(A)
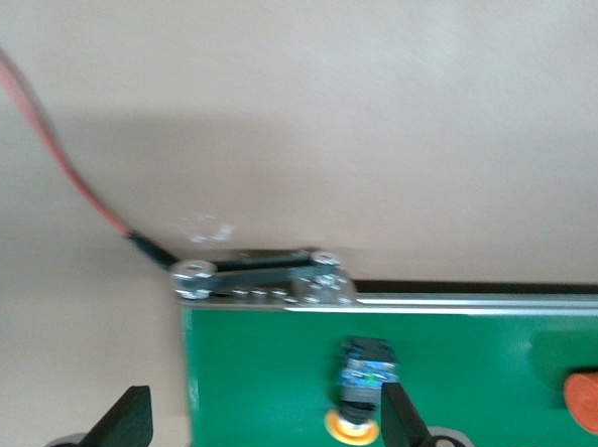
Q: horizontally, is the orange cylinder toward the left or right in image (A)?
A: Right.
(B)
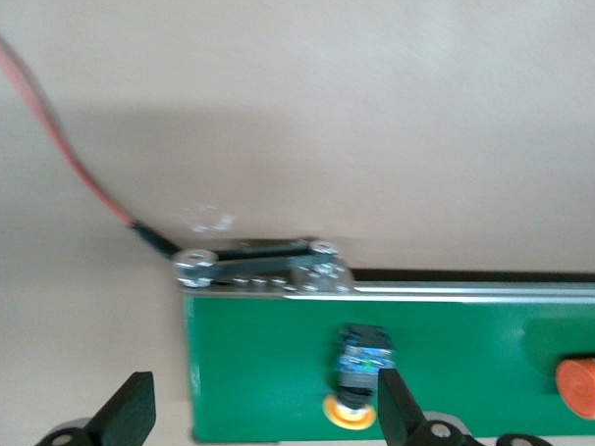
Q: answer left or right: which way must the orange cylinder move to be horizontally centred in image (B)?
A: Left.
